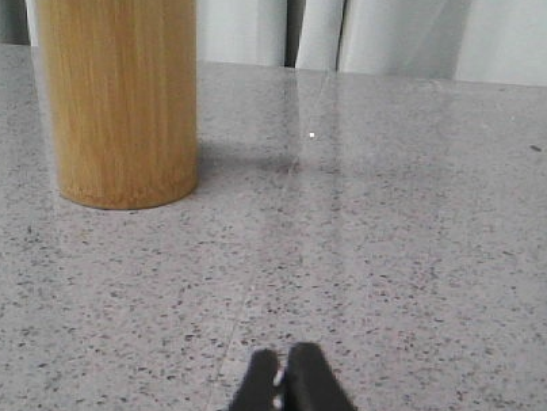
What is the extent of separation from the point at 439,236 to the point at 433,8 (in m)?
0.380

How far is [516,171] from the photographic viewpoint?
1.443ft

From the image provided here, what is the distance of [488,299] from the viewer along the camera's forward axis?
29.6 cm

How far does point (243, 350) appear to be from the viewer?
0.843 feet

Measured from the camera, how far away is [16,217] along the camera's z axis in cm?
35.1

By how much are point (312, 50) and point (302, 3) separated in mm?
46

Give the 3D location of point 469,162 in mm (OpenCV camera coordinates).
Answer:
(133, -29, 452)

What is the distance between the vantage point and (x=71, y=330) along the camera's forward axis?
0.265 m

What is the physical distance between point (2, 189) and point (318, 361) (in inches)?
12.58

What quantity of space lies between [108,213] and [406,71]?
41.7 cm

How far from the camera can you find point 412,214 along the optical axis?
0.373 meters

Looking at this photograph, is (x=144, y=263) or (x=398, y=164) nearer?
(x=144, y=263)

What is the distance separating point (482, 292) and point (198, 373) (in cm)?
13.8

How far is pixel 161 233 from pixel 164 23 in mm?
104

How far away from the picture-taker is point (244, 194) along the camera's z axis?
0.390 m

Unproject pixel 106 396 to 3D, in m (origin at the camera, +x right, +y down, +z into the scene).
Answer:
(-0.058, 0.066, 0.231)

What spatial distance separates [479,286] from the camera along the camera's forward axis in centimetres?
30.6

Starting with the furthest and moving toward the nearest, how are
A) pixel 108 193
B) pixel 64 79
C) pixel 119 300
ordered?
1. pixel 108 193
2. pixel 64 79
3. pixel 119 300

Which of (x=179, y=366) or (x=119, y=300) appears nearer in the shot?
(x=179, y=366)

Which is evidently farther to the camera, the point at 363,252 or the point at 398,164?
the point at 398,164

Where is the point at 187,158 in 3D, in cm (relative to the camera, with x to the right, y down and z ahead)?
(-4.8, -2.6, 37.1)

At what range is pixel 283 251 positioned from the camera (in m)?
0.329

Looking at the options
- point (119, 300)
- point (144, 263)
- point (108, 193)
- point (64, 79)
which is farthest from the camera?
point (108, 193)
